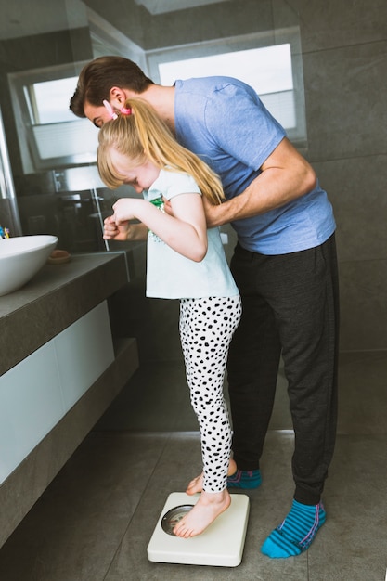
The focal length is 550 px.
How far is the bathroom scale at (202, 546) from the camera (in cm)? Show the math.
Edge pixels: (153, 531), (246, 531)
Physical size ≈ 25.6 cm
Size in pixels = 246 − 153 = 93 px
Distance from the camera = focal length × physical size ÷ size in pixels = 550 × 25.6 ÷ 93 = 151.4 cm
